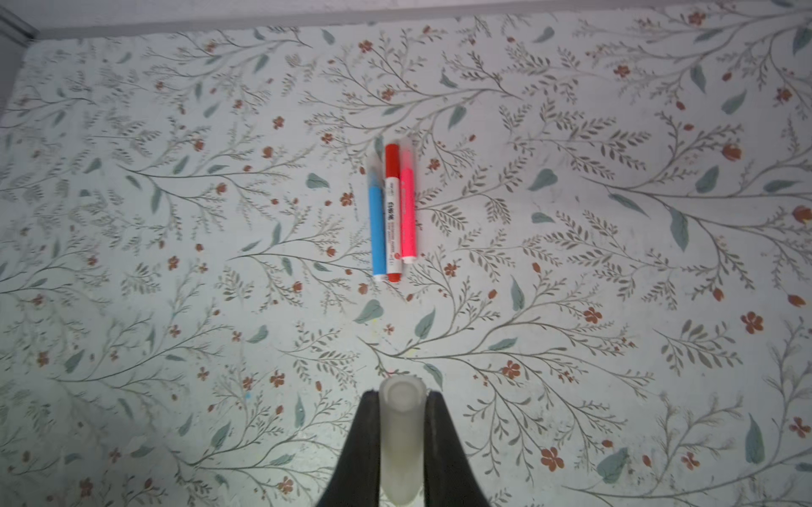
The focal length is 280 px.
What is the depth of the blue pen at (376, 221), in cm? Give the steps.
True size ≈ 14.3 cm
Edge pixels: (373, 153), (380, 281)
Size in pixels = √((380 − 373)² + (281 − 153)²) = 128 px
Distance = focal length × true size ÷ size in pixels = 280 × 14.3 ÷ 128 = 31.3 cm
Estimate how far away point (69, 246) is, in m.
0.39
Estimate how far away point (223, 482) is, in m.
0.30
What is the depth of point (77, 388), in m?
0.35
